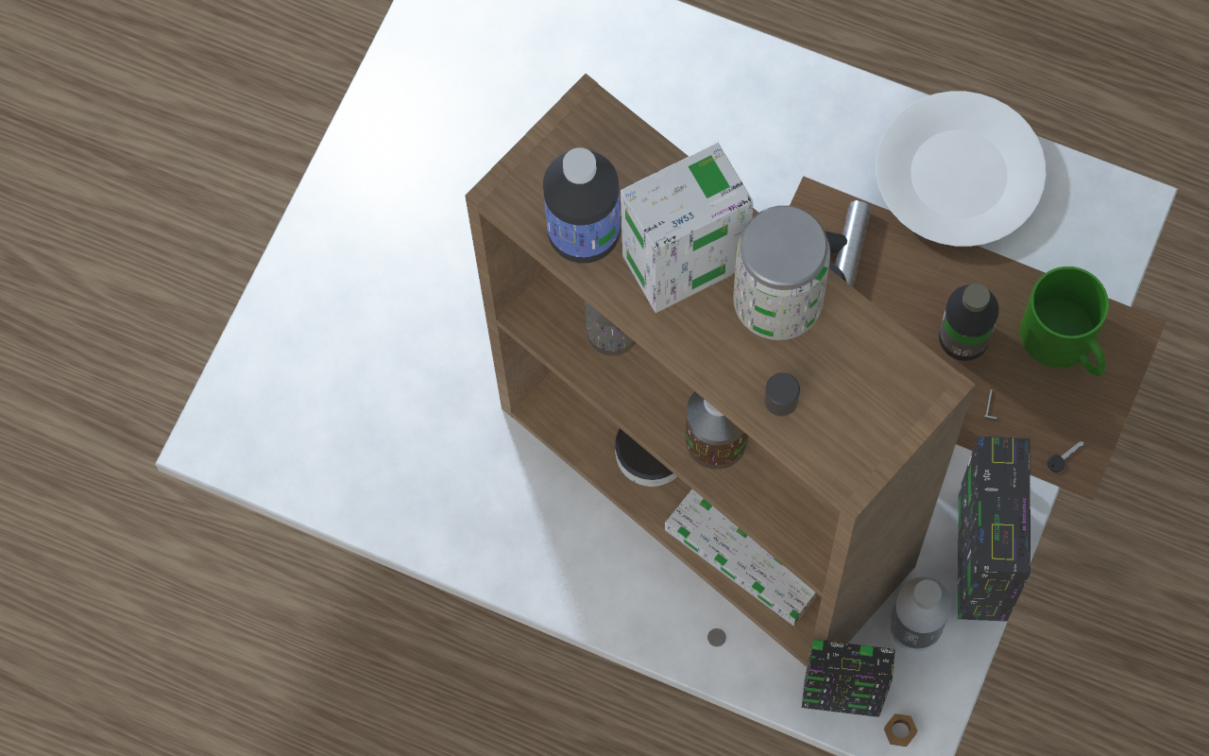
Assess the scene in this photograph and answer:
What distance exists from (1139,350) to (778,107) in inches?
20.83

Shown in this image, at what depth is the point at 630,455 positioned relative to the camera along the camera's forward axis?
3.049 meters

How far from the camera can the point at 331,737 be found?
370.1 cm

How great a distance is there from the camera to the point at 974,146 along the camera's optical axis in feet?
10.582

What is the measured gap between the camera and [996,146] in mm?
3224

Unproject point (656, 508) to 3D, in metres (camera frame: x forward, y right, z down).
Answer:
(3.063, 0.061, 0.151)

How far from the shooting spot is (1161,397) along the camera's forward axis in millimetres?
3847

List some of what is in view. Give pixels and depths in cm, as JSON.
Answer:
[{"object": "plate", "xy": [961, 168], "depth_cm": 321.6}, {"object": "box", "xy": [684, 226], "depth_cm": 235.9}]

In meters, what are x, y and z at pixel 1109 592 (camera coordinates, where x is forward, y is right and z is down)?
(3.750, 0.715, 0.303)

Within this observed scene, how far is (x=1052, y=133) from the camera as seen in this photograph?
13.104 ft

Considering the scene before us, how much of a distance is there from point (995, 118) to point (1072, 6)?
91.1 cm

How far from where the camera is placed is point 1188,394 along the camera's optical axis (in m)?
3.848

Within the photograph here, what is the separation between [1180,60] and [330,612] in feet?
5.025

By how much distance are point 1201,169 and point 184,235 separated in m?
1.528

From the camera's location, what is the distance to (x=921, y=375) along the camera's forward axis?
97.31 inches

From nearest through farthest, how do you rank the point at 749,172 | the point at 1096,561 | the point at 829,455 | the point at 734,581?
the point at 829,455
the point at 734,581
the point at 749,172
the point at 1096,561

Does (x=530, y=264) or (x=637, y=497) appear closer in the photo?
(x=530, y=264)

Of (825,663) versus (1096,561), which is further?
(1096,561)
